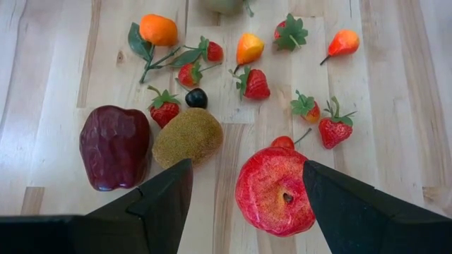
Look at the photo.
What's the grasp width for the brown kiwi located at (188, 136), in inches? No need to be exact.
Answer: 3
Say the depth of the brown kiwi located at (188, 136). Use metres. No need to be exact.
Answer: 0.21
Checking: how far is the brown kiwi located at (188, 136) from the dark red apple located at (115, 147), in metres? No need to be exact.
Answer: 0.07
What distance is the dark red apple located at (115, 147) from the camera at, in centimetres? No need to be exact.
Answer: 21
